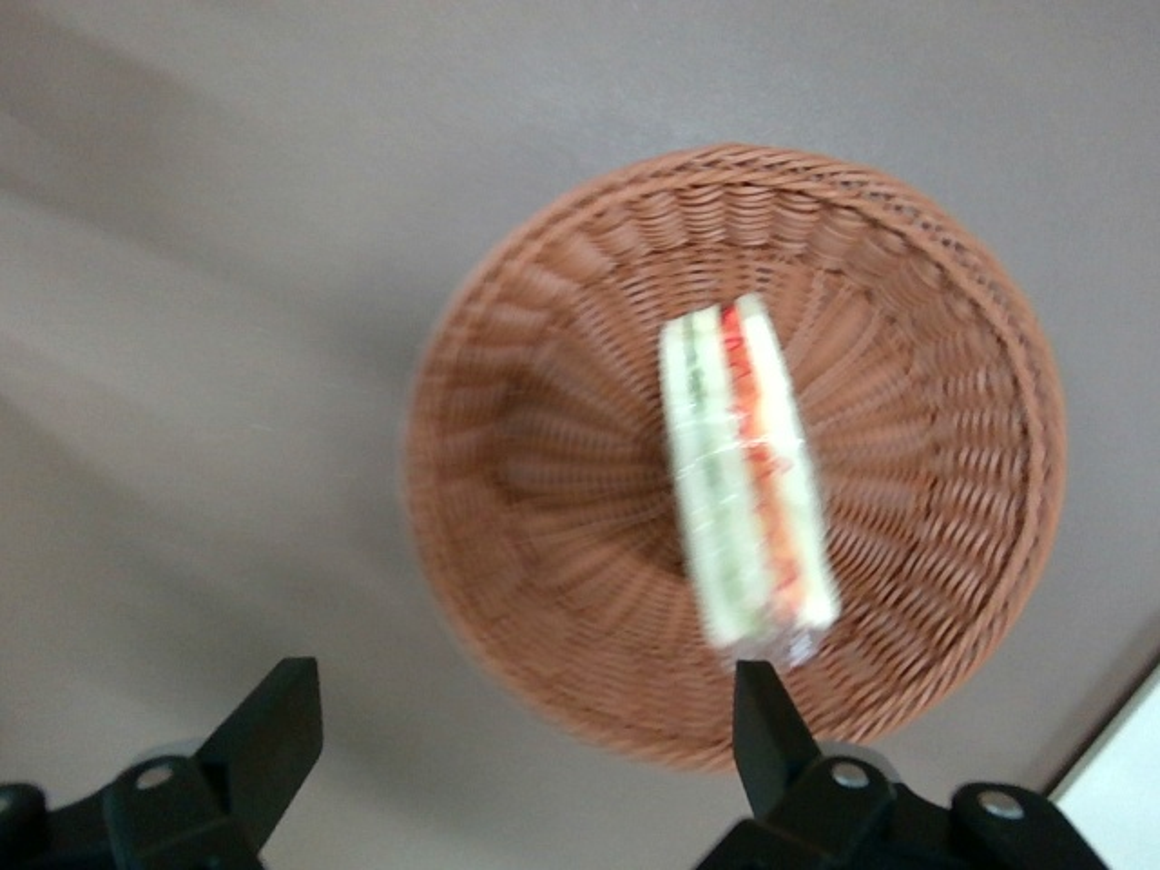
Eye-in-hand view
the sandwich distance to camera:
267 mm
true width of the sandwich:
54 mm
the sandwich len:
152 mm
